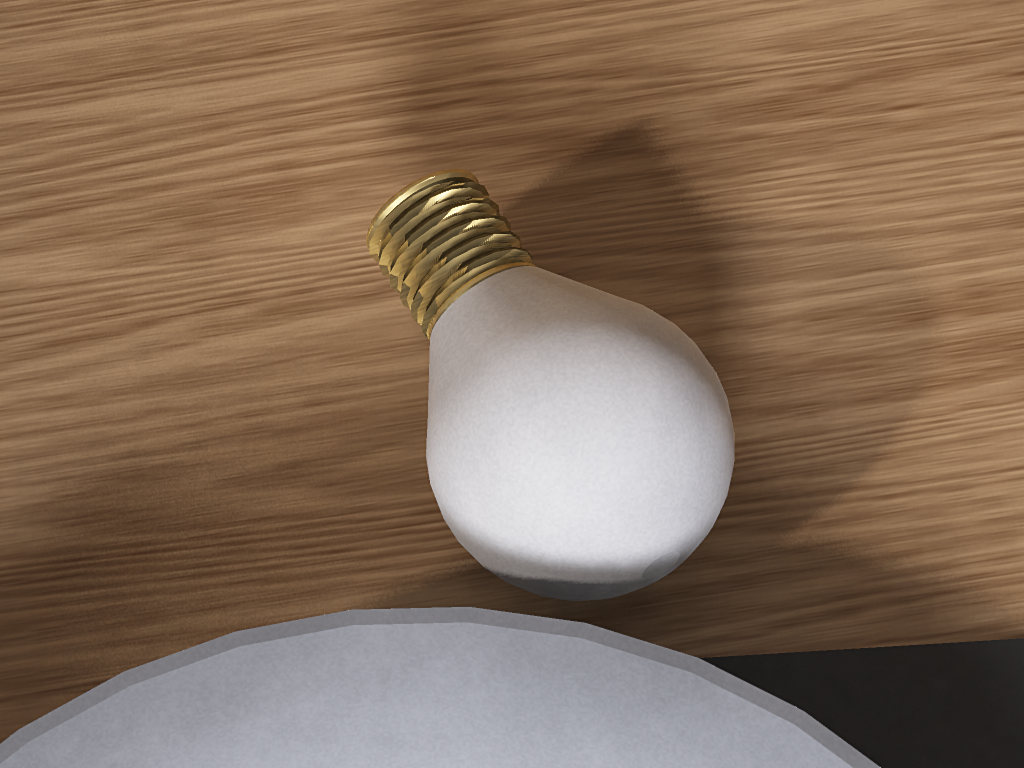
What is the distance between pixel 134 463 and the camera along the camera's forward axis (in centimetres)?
74.0

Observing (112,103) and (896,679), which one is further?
(112,103)

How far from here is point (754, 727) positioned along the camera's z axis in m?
0.663

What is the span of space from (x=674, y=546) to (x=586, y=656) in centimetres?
3.2

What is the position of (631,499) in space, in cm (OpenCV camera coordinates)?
(2.1, 2.1, 68.0)

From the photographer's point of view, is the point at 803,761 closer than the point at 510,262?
Yes

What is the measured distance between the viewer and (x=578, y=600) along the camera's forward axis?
703mm

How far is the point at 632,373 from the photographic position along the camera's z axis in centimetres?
68.2

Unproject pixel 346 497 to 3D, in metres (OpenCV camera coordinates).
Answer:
(-0.032, 0.022, 0.735)

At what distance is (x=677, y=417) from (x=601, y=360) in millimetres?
17

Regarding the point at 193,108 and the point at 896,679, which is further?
the point at 193,108

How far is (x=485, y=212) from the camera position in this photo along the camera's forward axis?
2.372 ft

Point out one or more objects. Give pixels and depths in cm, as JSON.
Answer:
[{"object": "bulb", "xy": [552, 404], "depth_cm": 67.8}]

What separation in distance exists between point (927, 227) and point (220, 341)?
14.3 centimetres

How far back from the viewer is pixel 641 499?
0.680 m

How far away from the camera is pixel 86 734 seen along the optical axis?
66.9 cm

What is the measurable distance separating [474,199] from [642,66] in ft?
0.235

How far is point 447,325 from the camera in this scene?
70.6cm
